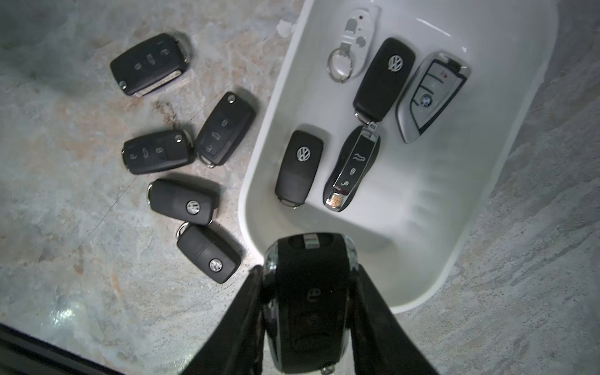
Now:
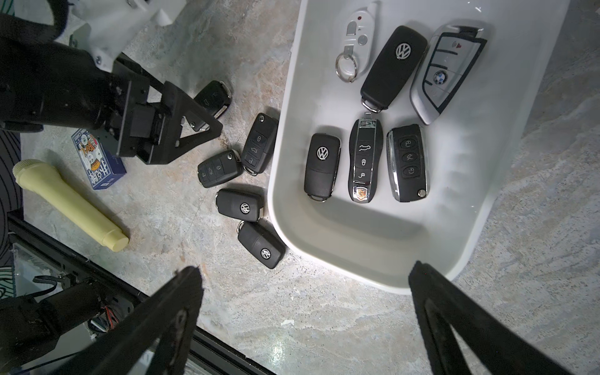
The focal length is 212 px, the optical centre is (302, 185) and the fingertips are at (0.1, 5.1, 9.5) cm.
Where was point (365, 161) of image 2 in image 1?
[354, 170]
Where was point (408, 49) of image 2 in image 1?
[400, 62]
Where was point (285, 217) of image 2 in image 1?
[256, 223]
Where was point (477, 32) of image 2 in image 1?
[460, 68]
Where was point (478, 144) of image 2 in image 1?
[451, 170]
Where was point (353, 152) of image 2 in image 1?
[344, 160]
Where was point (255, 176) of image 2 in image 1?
[210, 169]
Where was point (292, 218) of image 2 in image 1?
[262, 226]
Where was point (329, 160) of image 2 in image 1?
[310, 163]
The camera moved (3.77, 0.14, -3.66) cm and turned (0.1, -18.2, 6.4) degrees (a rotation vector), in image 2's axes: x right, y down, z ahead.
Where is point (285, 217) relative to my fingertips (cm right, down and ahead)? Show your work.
Match in image 1: (256, 223)
Lens distortion: small
Without the rotation = (256, 223) rotated by (-0.1, 18.2, -6.4) degrees = (328, 224)
Disparity in x = 328 - 285 = 43 px
Pixels from centre = 328 - 302 = 26 px
Depth = (focal length * move right - pixels from centre * move ahead) / disparity = (212 * 3.77 - 26 * (-3.66)) / 43 = (799.24 - (-95.16)) / 43 = 894.4 / 43 = 20.8 cm
Right of the camera ≈ -1.7 cm
Down from the camera ≈ 2.9 cm
Offset = (right, down, depth) - fingertips = (-1.7, 2.9, 20.8) - (0.1, 5.1, 9.5) = (-1.8, -2.2, 11.3) cm
Between the fingers? no
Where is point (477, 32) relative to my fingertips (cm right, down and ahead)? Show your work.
Match in image 1: (460, 68)
Lens distortion: small
Without the rotation = (460, 68) rotated by (-0.1, 18.2, -6.4) degrees = (580, -3)
Disparity in x = 580 - 477 = 103 px
Pixels from centre = 580 - 302 = 278 px
Depth = (focal length * move right - pixels from centre * move ahead) / disparity = (212 * 3.77 - 278 * (-3.66)) / 103 = (799.24 - (-1017.48)) / 103 = 1816.72 / 103 = 17.6 cm
Right of the camera ≈ 14.6 cm
Down from the camera ≈ -11.9 cm
Offset = (right, down, depth) - fingertips = (14.6, -11.9, 17.6) - (0.1, 5.1, 9.5) = (14.5, -17.0, 8.1) cm
Between the fingers? no
